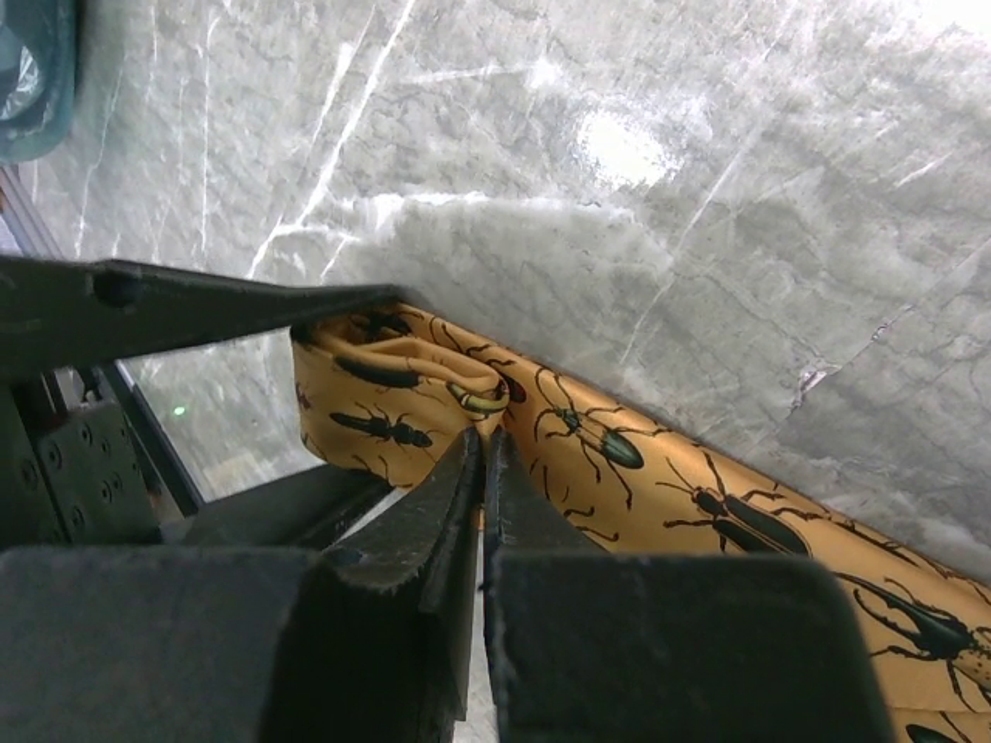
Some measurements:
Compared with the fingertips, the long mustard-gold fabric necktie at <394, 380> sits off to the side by 23 mm left.
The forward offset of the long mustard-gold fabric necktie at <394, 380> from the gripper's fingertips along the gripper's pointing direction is 13 mm.
